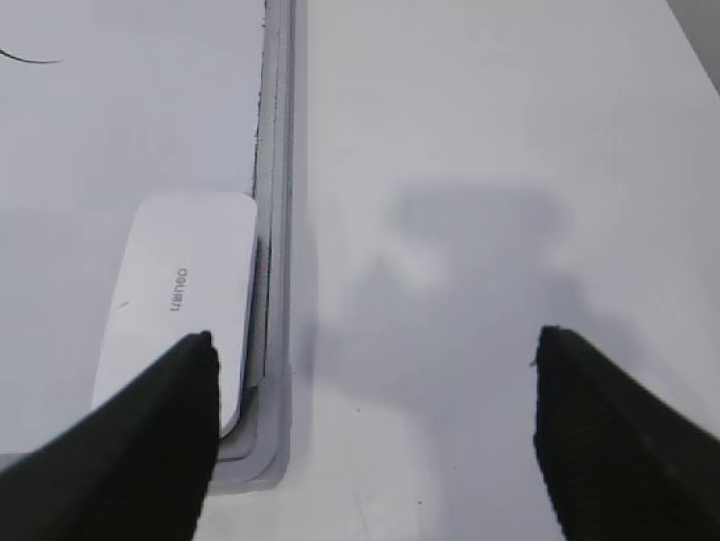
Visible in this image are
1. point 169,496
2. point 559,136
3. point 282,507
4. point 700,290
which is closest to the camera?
point 169,496

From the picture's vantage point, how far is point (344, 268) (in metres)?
0.345

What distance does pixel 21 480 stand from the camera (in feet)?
0.252

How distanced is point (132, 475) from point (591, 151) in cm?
36.6

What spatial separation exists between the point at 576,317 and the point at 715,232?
0.103 meters

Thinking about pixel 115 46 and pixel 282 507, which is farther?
pixel 115 46

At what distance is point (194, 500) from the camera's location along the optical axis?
11.0cm

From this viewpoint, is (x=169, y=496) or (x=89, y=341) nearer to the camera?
(x=169, y=496)

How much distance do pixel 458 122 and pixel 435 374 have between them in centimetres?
17.4

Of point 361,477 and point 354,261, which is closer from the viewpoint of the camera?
point 361,477

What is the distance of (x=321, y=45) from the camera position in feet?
1.468

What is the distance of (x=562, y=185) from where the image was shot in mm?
378

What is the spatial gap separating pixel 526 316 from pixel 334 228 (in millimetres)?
114

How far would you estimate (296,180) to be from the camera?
37.9cm

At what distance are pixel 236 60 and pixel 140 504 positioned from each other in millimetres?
385

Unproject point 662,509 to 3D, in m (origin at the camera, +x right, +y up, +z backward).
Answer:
(0.034, -0.027, -0.074)

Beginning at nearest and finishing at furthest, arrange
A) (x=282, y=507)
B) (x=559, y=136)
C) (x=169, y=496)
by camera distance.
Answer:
(x=169, y=496)
(x=282, y=507)
(x=559, y=136)

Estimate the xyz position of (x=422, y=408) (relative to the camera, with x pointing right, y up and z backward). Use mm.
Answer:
(29, -64, -304)

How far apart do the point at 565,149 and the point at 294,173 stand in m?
0.167

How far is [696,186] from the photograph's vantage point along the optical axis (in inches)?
14.84

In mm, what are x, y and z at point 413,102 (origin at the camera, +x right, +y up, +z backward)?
(35, 110, -416)

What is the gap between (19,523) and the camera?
6.8 centimetres

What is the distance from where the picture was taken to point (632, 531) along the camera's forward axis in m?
0.083
